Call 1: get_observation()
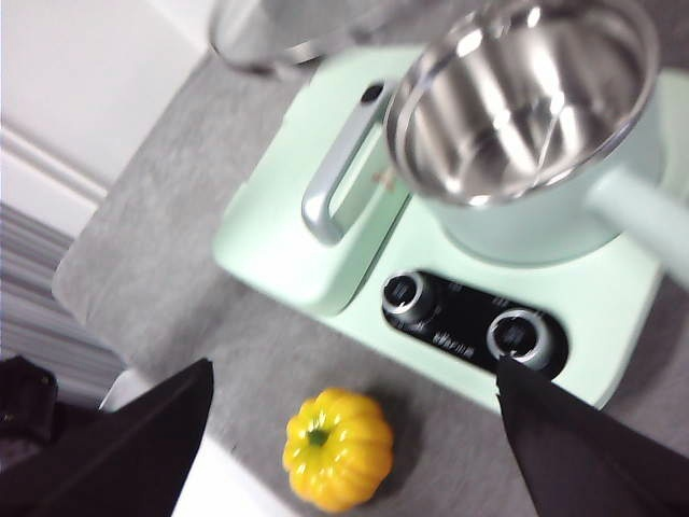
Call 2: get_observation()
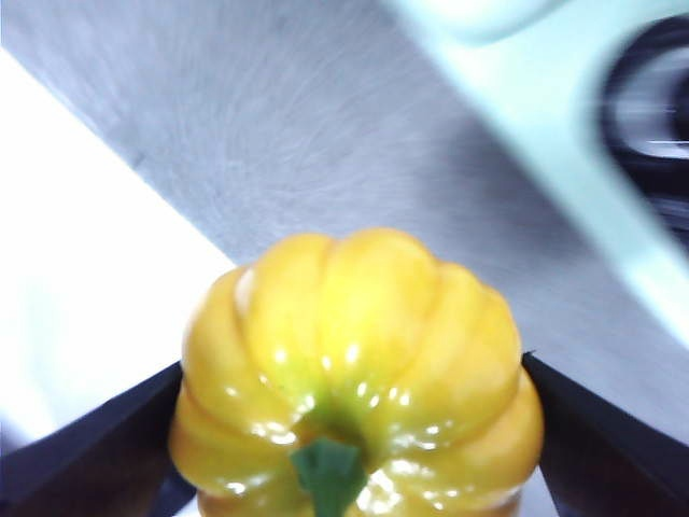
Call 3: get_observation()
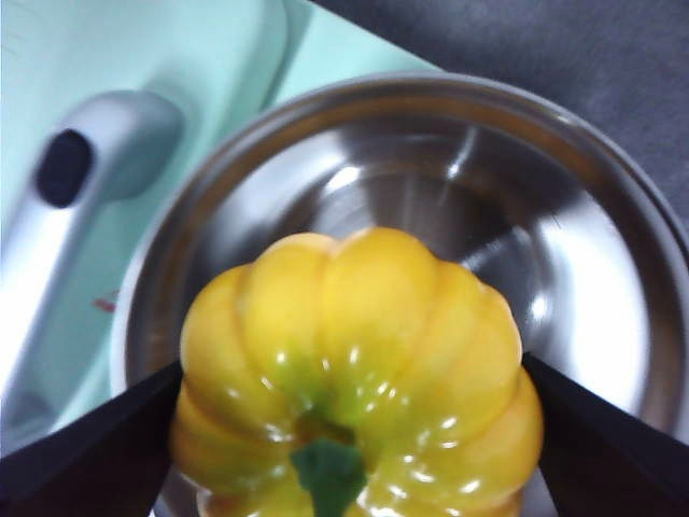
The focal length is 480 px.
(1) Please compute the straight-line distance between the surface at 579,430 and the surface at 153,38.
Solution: 16.7 cm
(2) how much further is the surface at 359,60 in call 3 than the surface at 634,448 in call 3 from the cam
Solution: 10.5 cm
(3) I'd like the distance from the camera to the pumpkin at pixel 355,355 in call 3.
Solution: 8.7 cm
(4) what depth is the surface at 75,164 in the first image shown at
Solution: 134.7 cm
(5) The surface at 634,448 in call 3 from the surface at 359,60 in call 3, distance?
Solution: 15.5 cm
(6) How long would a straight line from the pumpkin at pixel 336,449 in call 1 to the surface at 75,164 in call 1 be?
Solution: 131.9 cm
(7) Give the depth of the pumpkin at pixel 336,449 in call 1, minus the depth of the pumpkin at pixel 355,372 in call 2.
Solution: 25.0 cm
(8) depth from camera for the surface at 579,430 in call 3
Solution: 9.0 cm
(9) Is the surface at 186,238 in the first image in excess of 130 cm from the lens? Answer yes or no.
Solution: no
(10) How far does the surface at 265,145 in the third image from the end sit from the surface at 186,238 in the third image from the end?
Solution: 16.0 cm
